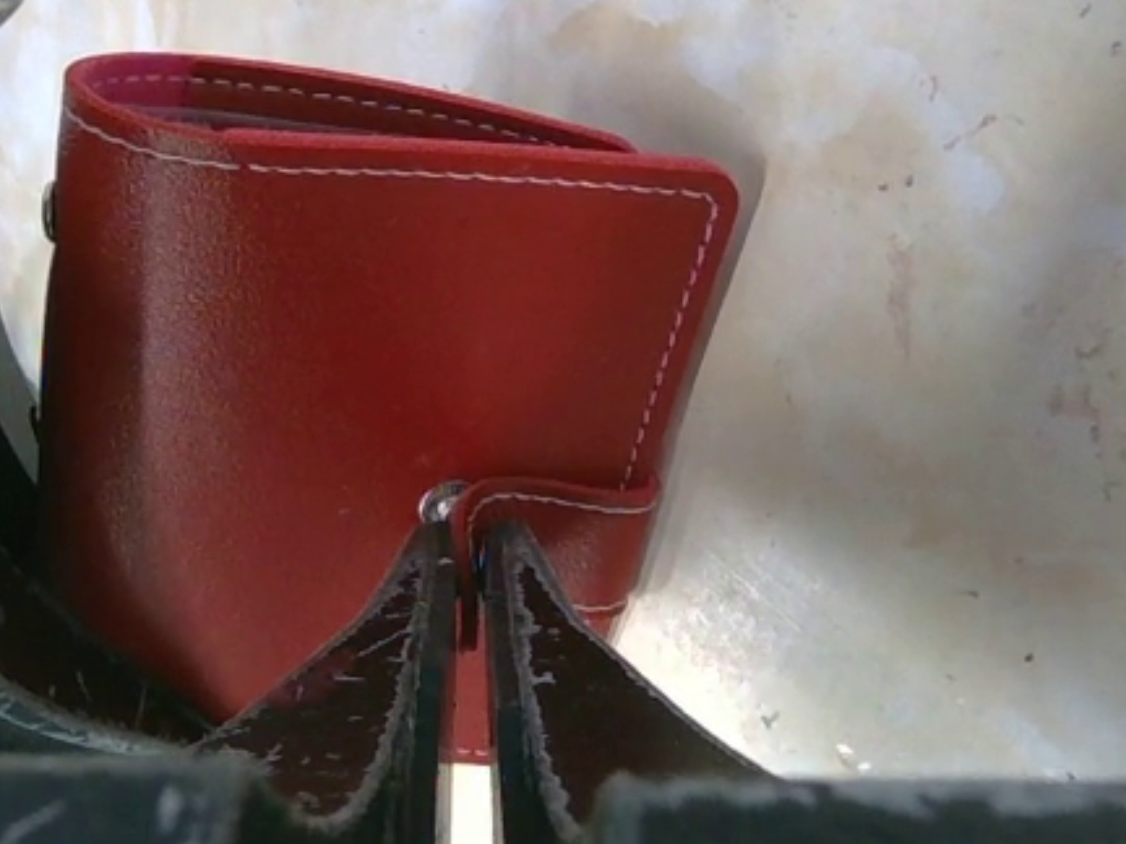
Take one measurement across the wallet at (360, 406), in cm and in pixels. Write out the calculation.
Real size ≈ 7.6 cm
Edges: (43, 364), (666, 447)
Apparent size = √((666 − 43)² + (447 − 364)²) = 629 px
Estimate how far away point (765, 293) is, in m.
0.13
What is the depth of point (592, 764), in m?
0.07
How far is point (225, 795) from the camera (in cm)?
3.3
